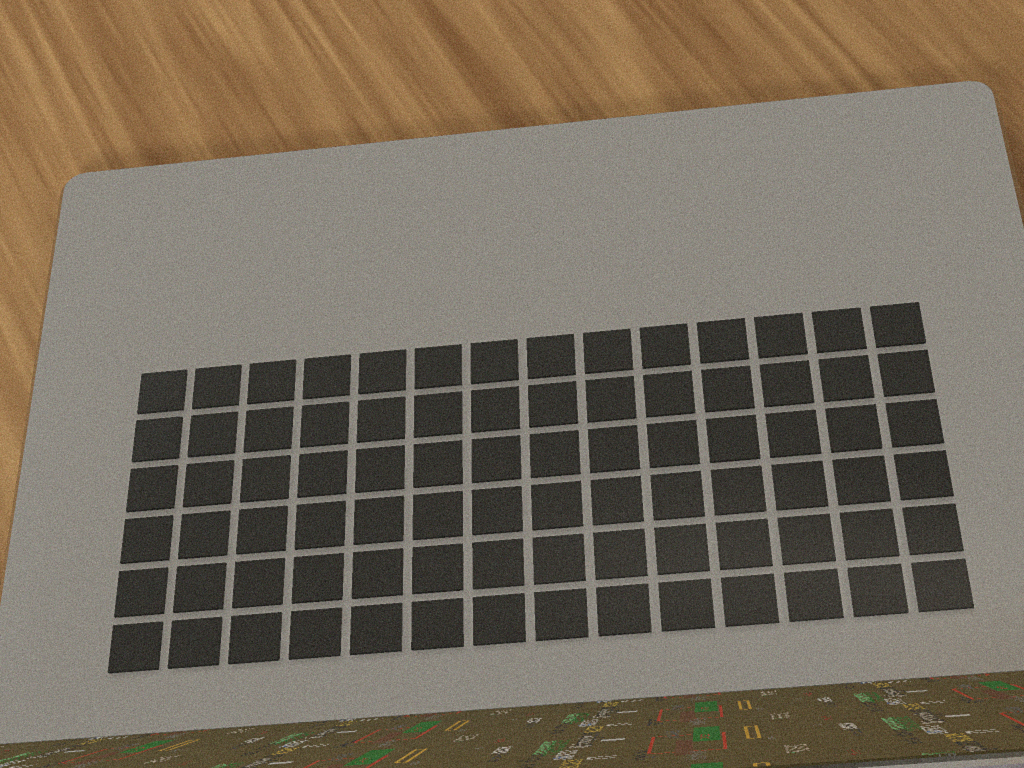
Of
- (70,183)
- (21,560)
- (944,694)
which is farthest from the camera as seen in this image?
(70,183)

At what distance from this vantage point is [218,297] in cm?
62.8

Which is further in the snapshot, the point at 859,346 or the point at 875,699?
the point at 859,346

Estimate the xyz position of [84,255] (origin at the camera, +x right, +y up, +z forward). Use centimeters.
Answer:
(-15.5, 4.6, 64.7)

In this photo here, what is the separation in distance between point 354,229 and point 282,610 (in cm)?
15.0

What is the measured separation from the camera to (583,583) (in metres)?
0.548

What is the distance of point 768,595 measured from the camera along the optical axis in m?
0.536

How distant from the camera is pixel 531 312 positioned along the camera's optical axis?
0.607 meters

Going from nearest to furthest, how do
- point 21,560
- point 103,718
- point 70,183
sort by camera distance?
point 103,718 < point 21,560 < point 70,183

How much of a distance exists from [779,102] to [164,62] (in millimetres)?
247

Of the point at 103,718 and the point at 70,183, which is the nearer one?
the point at 103,718

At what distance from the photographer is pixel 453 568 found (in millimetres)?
555

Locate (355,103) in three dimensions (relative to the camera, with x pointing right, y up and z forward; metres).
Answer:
(-0.060, 0.108, 0.687)

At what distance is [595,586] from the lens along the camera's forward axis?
1.794 feet

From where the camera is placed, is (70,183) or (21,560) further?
(70,183)

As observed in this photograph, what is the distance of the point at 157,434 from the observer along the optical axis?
1.962 feet

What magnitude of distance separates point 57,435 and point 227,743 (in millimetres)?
174

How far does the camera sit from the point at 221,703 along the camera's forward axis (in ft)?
1.777

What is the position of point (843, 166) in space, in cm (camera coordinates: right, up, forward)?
(11.6, 7.6, 62.3)

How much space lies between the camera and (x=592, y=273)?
0.612 meters

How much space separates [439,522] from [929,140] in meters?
0.221

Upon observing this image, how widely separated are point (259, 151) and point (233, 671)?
0.727 feet

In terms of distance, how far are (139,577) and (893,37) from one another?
1.114 feet
